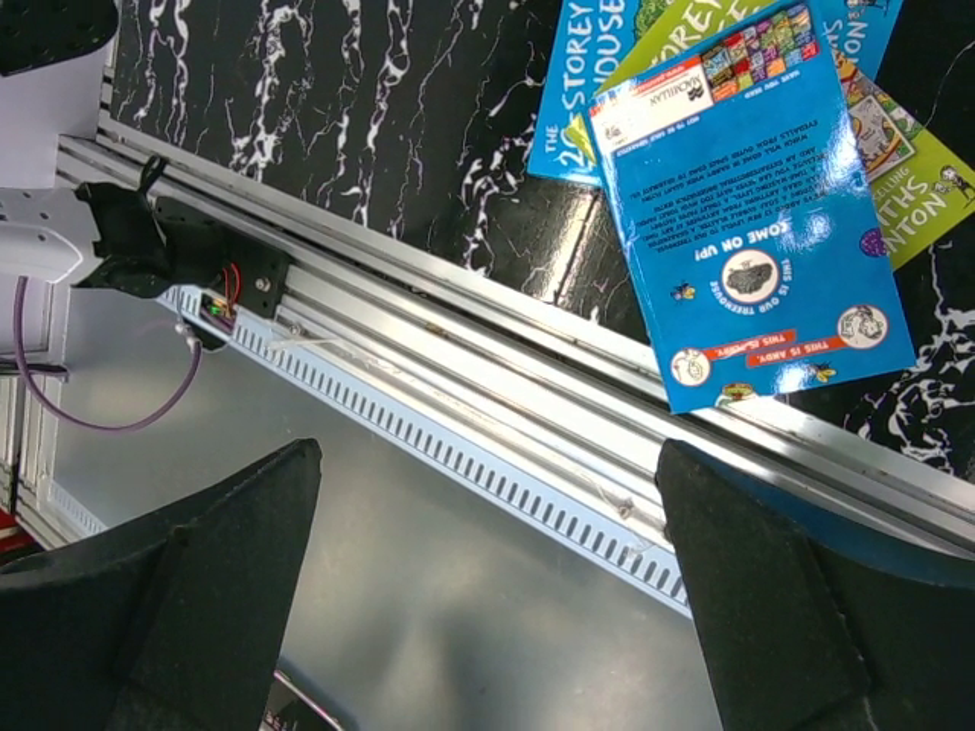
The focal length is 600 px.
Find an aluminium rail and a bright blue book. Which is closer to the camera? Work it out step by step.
Aluminium rail: pixel (457, 320), depth ~ 49.9 cm
Bright blue book: pixel (754, 213), depth ~ 32.2 cm
Compare the depths: 32.2 < 49.9
Closer to the camera: bright blue book
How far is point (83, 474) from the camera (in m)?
0.80
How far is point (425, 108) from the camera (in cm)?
48.4
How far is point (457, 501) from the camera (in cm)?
51.9
